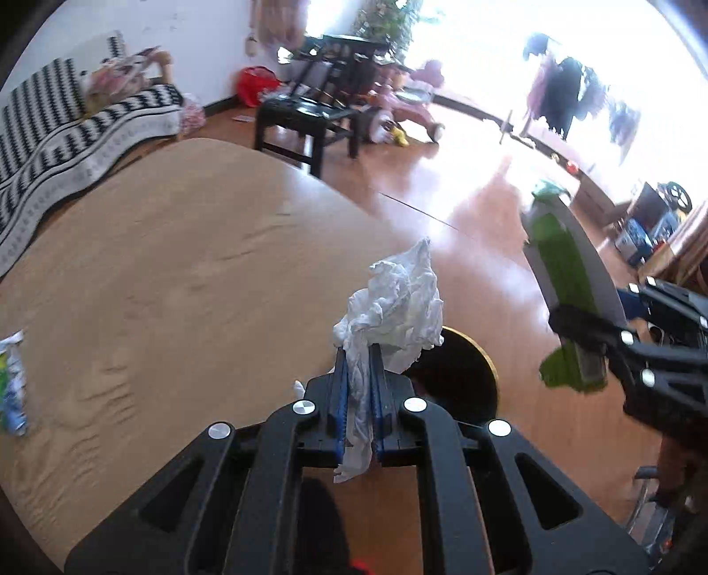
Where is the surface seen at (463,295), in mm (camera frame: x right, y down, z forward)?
(355, 27, 853)

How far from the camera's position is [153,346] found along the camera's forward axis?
0.18 meters

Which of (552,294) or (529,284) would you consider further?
(529,284)

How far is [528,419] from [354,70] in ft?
5.68

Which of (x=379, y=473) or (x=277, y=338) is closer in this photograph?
(x=277, y=338)

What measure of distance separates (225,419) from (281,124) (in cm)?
121.4

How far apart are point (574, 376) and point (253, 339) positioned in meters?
0.23

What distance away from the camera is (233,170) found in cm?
33.8

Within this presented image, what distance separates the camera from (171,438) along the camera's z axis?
0.14 metres

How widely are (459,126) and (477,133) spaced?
0.19 m

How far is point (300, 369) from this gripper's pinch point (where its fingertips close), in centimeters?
8.1

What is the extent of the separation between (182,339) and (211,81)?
7.025 feet

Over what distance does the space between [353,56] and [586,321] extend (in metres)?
1.58

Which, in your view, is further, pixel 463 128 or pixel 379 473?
pixel 463 128

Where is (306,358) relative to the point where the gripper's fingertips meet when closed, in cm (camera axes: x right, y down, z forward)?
(-3.7, 2.0, 7.0)

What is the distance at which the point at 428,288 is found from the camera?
0.407 ft

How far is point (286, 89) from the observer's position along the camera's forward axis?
1779 millimetres

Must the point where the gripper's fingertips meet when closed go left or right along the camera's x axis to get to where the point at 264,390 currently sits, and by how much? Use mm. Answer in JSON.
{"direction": "left", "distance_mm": 65}

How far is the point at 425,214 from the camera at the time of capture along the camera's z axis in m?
1.08

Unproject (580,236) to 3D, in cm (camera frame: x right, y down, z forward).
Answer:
(11.4, -2.6, 10.2)

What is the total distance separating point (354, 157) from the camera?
129.2cm

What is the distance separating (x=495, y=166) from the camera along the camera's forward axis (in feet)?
5.34

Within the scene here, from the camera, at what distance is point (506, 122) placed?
2.22m

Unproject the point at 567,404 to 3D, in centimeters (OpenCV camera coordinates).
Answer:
(72.0, 40.0, 64.9)

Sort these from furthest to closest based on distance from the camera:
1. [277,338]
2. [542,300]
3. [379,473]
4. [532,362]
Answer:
[542,300] → [532,362] → [379,473] → [277,338]

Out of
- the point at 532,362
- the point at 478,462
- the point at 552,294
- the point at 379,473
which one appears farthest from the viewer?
the point at 532,362

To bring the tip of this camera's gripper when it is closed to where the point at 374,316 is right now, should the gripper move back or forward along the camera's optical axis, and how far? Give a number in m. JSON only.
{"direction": "back", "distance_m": 0.019}
